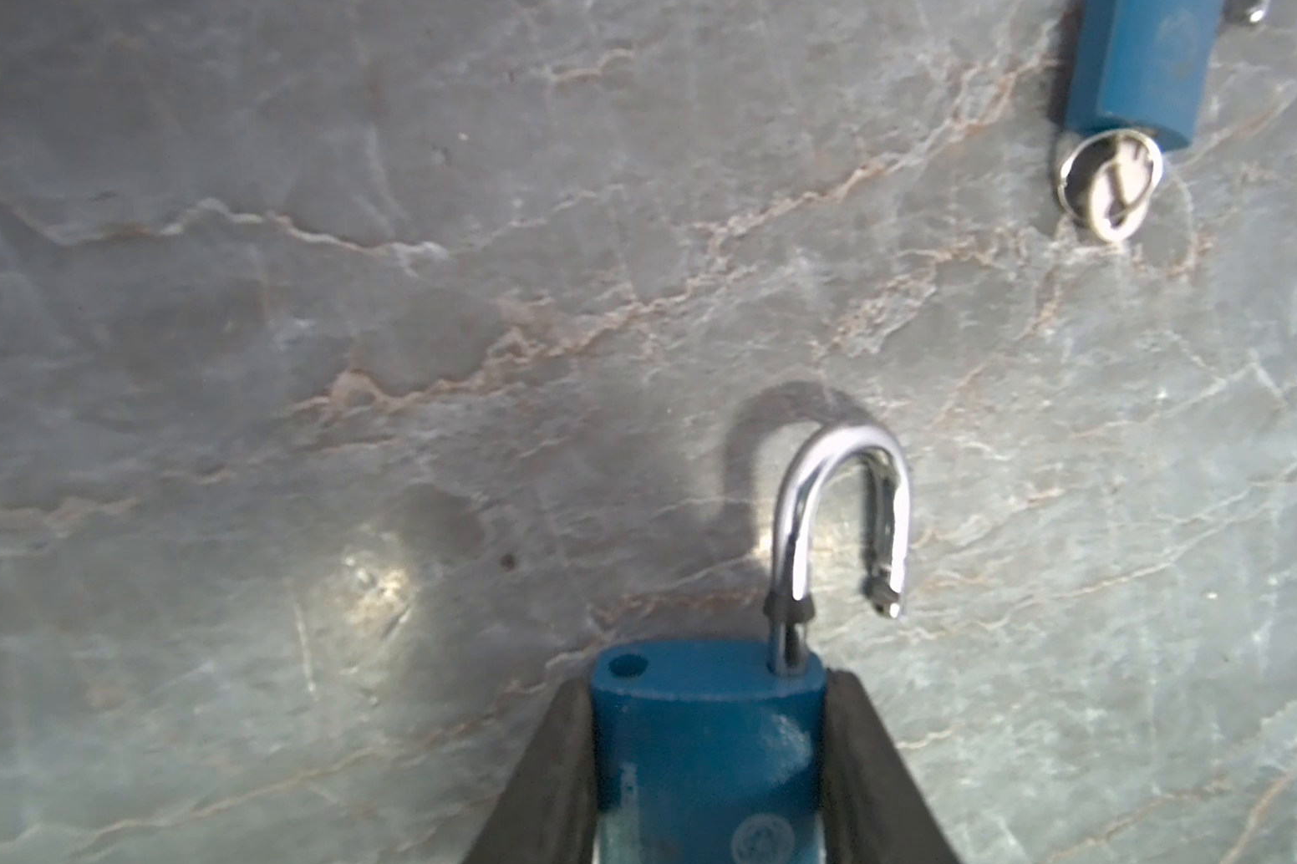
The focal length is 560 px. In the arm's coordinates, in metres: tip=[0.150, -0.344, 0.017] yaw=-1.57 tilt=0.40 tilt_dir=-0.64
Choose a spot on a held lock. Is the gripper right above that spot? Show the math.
Held lock: at (708, 774)
Spot straight below the gripper: (690, 717)
Offset right in the picture ≈ -0.001 m
Offset up in the picture ≈ 0.001 m
Picture right, in the arm's axes = (cos(yaw), sin(yaw)) = (cos(-1.57), sin(-1.57)) = (0.001, -1.000)
Picture up, in the arm's axes = (-sin(yaw), cos(yaw)) = (1.000, 0.001)
Move = offset right × picture right + offset up × picture up = -0.001 × (0.001, -1.000) + 0.001 × (1.000, 0.001) = (0.001, 0.001) m
Goal = tip + move = (0.150, -0.344) + (0.001, 0.001) = (0.151, -0.343) m
Distance to move = √(0.001² + 0.001²) = 0.001 m
Lined up (within 0.02 m)? 0.001 < 0.02, so yes
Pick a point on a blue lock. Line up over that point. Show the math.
Blue lock: at (1141, 45)
Spot straight below the gripper: (690, 717)
Offset right in the picture ≈ 0.077 m
Offset up in the picture ≈ 0.104 m
Picture right, in the arm's axes = (cos(yaw), sin(yaw)) = (cos(-1.57), sin(-1.57)) = (0.001, -1.000)
Picture up, in the arm's axes = (-sin(yaw), cos(yaw)) = (1.000, 0.001)
Move = offset right × picture right + offset up × picture up = 0.077 × (0.001, -1.000) + 0.104 × (1.000, 0.001) = (0.104, -0.077) m
Goal = tip + move = (0.150, -0.344) + (0.104, -0.077) = (0.254, -0.421) m
Distance to move = √(0.104² + (-0.077)²) = 0.129 m
Lined up to begin with (within 0.02 m)? 0.129 ≥ 0.02, so no
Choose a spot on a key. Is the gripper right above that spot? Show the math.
Key: at (1111, 180)
Spot straight below the gripper: (690, 717)
Offset right in the picture ≈ 0.079 m
Offset up in the picture ≈ 0.084 m
Picture right, in the arm's axes = (cos(yaw), sin(yaw)) = (cos(-1.57), sin(-1.57)) = (0.001, -1.000)
Picture up, in the arm's axes = (-sin(yaw), cos(yaw)) = (1.000, 0.001)
Move = offset right × picture right + offset up × picture up = 0.079 × (0.001, -1.000) + 0.084 × (1.000, 0.001) = (0.084, -0.079) m
Goal = tip + move = (0.150, -0.344) + (0.084, -0.079) = (0.234, -0.423) m
Distance to move = √(0.084² + (-0.079)²) = 0.115 m
Lined up (within 0.02 m)? 0.115 ≥ 0.02, so no
